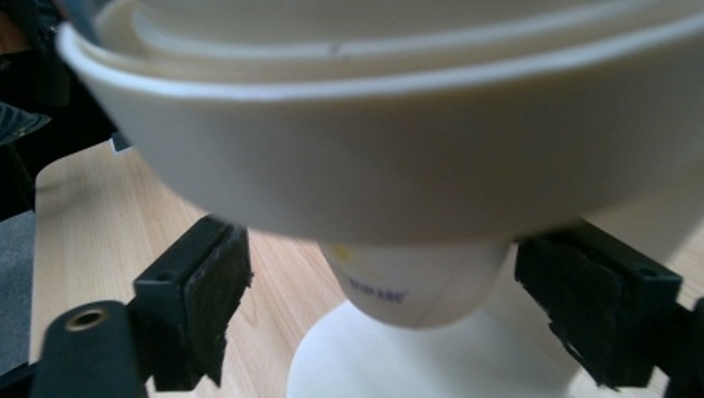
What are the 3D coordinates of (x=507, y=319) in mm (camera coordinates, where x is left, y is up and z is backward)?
(-80, -62, -184)

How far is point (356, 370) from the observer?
7.13 inches

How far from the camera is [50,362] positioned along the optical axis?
0.166 ft

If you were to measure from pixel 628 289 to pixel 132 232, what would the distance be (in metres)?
0.321

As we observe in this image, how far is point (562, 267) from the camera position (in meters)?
0.079

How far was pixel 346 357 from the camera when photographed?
0.186 m

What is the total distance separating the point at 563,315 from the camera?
8.0cm

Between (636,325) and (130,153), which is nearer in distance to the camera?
(636,325)

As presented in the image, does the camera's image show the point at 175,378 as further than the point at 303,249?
No

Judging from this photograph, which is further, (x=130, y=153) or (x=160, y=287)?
(x=130, y=153)

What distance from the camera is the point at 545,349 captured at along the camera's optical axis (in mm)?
172

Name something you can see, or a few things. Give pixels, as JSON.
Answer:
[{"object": "bottom paper cup", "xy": [410, 287]}]

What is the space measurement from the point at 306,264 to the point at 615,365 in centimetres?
19.6

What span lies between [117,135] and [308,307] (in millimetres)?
337

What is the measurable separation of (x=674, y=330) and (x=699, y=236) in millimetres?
230

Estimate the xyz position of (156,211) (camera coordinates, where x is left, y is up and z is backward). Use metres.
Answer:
(0.166, -0.011, -0.306)

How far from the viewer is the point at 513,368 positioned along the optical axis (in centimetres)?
16.7

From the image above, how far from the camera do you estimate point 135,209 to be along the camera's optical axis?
31.2 centimetres
